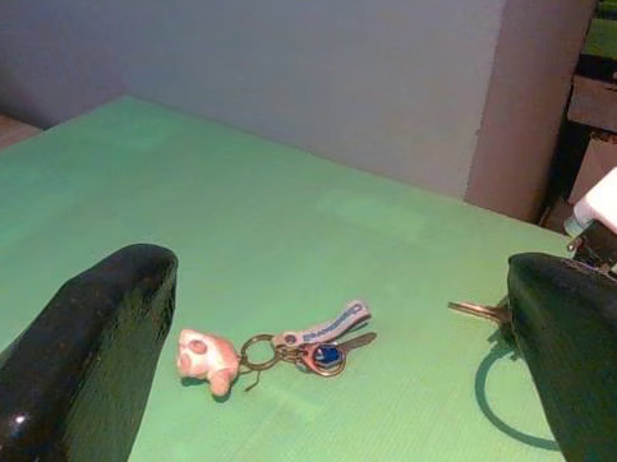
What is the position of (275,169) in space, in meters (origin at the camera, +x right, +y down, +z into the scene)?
(-0.033, -0.059, 0.500)

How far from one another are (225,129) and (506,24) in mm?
300

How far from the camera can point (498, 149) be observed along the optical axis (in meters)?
0.492

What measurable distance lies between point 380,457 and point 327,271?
14.6 cm

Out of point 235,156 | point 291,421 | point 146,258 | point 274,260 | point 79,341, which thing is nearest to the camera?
point 79,341

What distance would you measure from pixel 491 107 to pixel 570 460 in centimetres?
37.7

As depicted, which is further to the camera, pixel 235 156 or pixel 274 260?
pixel 235 156

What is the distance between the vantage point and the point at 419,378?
0.318 m

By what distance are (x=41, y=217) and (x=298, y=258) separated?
8.90 inches

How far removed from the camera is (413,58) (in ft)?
1.359

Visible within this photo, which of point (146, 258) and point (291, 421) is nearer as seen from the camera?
point (146, 258)

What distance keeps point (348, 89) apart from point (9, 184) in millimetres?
325

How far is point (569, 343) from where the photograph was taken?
81mm

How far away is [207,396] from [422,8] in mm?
315

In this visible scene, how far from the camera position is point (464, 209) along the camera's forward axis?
452 mm

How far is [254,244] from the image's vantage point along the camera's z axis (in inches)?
16.29

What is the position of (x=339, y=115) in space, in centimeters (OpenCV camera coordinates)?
(2.8, -10.6, 48.0)

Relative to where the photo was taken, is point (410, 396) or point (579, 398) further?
point (410, 396)

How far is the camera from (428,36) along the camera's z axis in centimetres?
39.9

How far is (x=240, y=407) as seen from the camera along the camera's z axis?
0.300m

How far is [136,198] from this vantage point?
0.460 meters

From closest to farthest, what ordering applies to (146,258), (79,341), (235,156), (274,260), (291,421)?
(79,341) → (146,258) → (291,421) → (274,260) → (235,156)

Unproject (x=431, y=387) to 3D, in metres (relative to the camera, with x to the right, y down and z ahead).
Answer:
(0.073, 0.095, 0.314)
